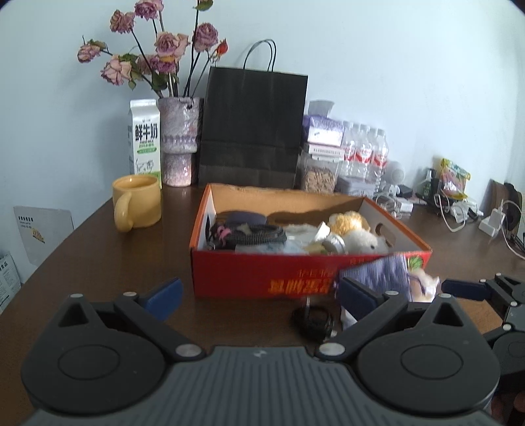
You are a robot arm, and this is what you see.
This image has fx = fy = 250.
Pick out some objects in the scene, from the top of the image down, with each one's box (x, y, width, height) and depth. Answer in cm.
- black paper bag: [199, 67, 108, 121], 60.1 cm
- flower vase: [158, 97, 45, 90], 55.8 cm
- white milk carton: [128, 99, 33, 85], 51.5 cm
- purple tissue pack: [303, 115, 41, 31], 58.0 cm
- plastic water bottle: [339, 121, 17, 56], 70.5 cm
- plastic water bottle: [350, 124, 23, 56], 70.5 cm
- plastic water bottle: [368, 129, 21, 63], 71.4 cm
- clear plastic container: [299, 151, 41, 42], 64.7 cm
- yellow mug: [112, 175, 49, 57], 38.8 cm
- red cardboard box: [190, 184, 241, 114], 26.2 cm
- plush toy: [328, 211, 42, 26], 39.3 cm
- black coiled cable: [224, 224, 63, 22], 32.2 cm
- plush toy: [342, 229, 47, 26], 36.0 cm
- striped cloth: [339, 254, 73, 47], 27.2 cm
- plush toy: [409, 268, 32, 34], 24.2 cm
- black coiled cable: [291, 305, 44, 39], 24.0 cm

